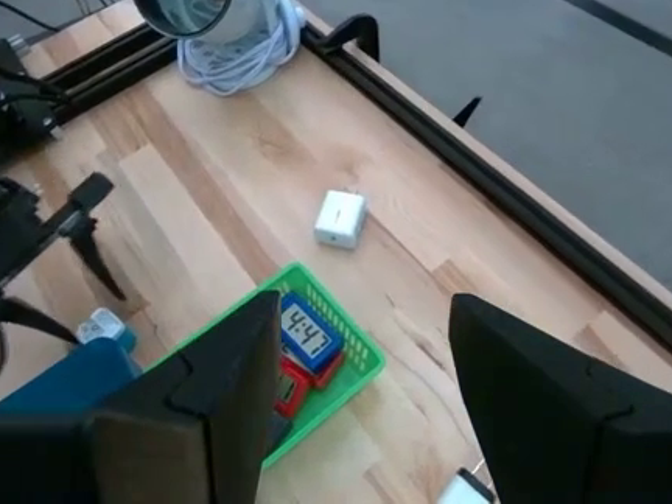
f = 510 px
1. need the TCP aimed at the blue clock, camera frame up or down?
Down
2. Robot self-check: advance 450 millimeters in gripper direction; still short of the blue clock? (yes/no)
No
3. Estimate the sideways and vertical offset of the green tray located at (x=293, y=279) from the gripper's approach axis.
Left by 34 millimeters and down by 131 millimeters
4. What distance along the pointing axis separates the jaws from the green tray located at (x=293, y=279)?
281 millimeters
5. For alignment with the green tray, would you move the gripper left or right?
Left
